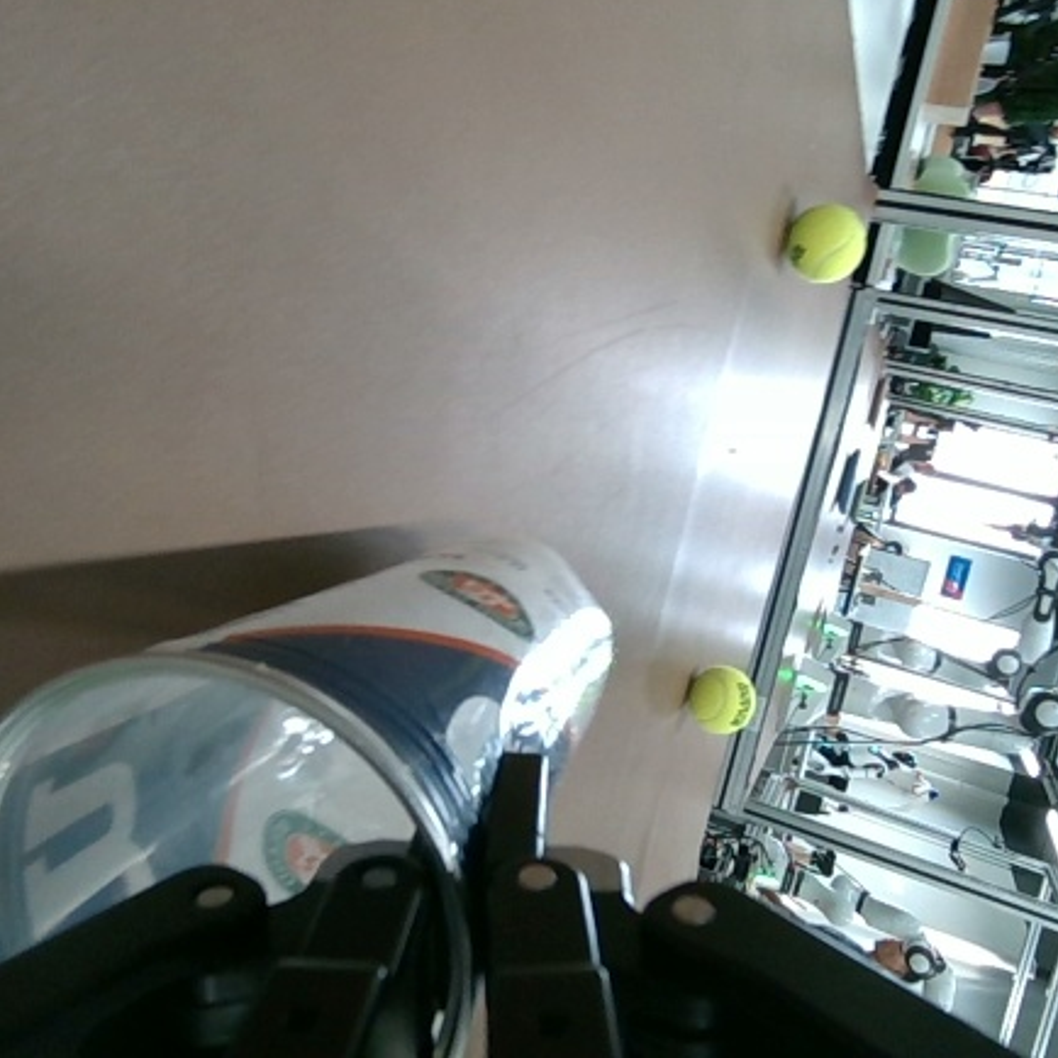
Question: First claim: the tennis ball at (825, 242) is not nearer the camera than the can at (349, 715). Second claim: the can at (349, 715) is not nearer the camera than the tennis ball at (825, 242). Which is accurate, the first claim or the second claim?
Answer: the first claim

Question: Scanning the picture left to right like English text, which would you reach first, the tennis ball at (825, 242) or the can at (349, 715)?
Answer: the can

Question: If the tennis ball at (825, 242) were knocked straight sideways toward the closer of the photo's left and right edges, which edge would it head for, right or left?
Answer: right

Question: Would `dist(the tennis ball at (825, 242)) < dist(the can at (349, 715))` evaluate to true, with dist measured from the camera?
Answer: no

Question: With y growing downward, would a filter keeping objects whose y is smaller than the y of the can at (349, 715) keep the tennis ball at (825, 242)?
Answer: yes

